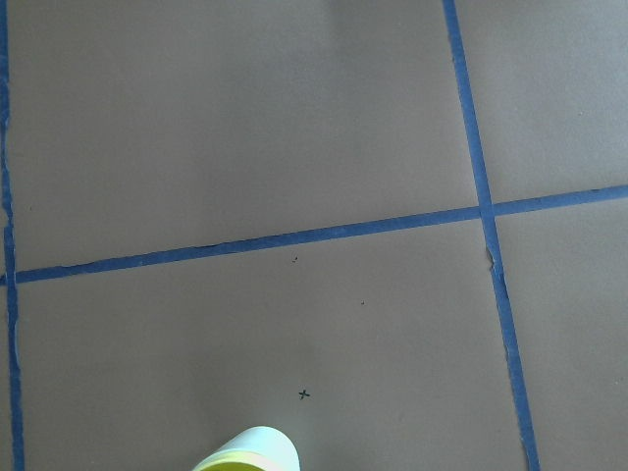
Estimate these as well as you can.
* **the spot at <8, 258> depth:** 38 cm.
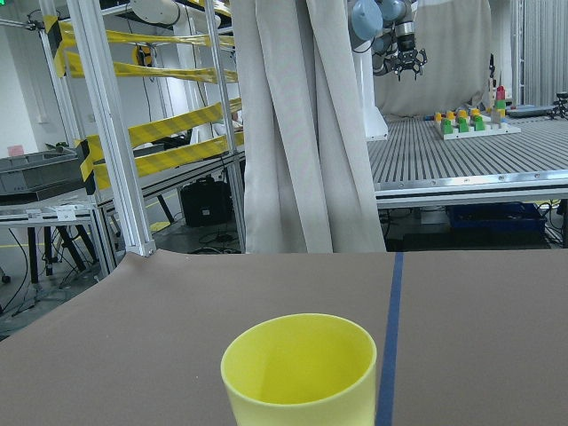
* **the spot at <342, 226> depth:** 109 cm.
